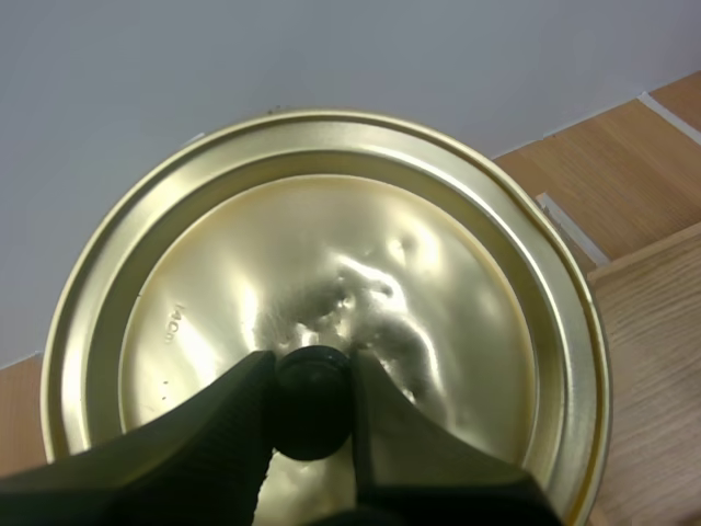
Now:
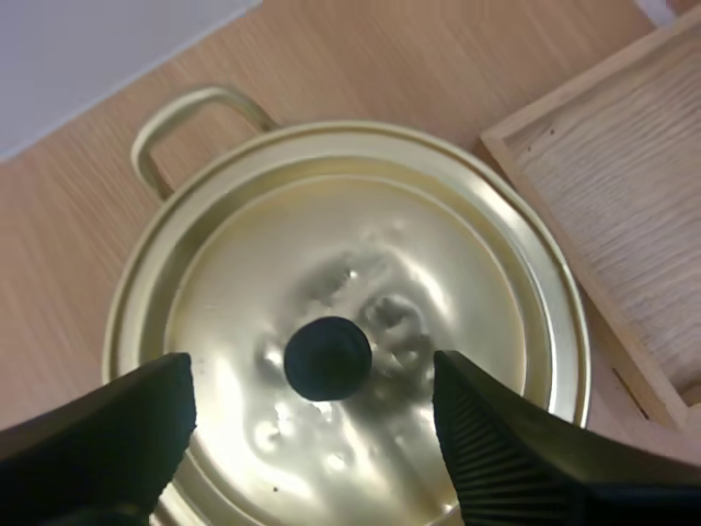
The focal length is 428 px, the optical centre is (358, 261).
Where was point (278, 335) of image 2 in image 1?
hidden
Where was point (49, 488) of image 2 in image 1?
on the gripper
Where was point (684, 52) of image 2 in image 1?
[614, 286]
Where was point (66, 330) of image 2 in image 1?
hidden
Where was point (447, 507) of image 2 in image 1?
out of view
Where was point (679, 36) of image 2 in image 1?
[607, 277]
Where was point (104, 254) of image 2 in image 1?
hidden
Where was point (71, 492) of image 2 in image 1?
on the gripper
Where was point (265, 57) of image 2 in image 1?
hidden
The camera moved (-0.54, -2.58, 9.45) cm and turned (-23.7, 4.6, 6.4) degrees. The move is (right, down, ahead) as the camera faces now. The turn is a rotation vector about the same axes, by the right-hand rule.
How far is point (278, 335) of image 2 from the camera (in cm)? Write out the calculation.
Same point in image 1: hidden, so can't triangulate
Depth by eye ~ 15.2 cm
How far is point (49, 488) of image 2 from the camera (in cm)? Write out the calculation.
Same point in image 1: it moves with the camera, so can't triangulate
Depth by eye ~ 6.4 cm
